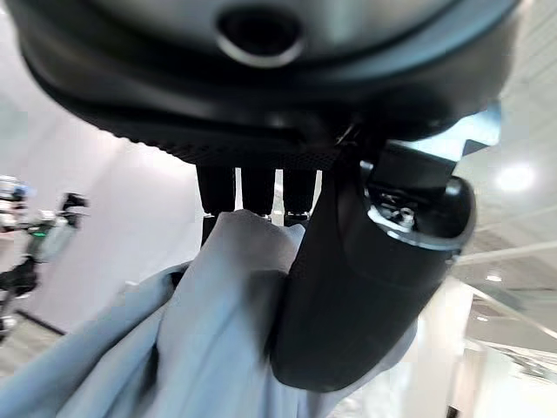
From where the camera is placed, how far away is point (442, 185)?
0.205 feet

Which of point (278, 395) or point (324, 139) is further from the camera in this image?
point (278, 395)

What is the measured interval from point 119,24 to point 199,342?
0.269ft

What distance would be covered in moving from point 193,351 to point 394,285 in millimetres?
65

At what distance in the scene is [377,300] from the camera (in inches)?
2.64

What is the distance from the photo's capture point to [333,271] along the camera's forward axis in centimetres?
6.9

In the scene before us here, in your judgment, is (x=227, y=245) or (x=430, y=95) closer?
(x=430, y=95)

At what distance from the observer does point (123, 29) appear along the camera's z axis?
1.68 inches

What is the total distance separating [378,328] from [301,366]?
0.029 m

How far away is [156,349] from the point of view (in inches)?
3.39

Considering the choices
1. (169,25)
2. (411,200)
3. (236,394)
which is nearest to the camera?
(169,25)

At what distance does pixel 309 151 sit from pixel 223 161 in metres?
0.028

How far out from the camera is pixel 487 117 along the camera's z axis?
0.209ft

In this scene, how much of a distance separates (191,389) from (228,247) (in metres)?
0.046

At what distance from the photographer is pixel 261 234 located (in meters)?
0.101

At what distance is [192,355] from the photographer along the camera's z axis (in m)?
0.083

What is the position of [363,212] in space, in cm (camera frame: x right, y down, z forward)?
(1.6, -0.1, 5.9)

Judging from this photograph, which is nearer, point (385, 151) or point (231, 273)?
point (385, 151)

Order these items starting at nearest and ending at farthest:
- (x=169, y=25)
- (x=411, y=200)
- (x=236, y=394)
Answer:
1. (x=169, y=25)
2. (x=411, y=200)
3. (x=236, y=394)

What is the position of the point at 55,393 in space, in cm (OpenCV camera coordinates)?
(-7.4, 5.4, 8.1)

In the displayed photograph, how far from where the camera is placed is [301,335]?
79 millimetres

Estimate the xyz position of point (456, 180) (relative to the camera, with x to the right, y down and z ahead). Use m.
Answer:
(0.042, -0.010, 0.067)

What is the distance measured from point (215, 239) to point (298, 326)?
1.71 inches
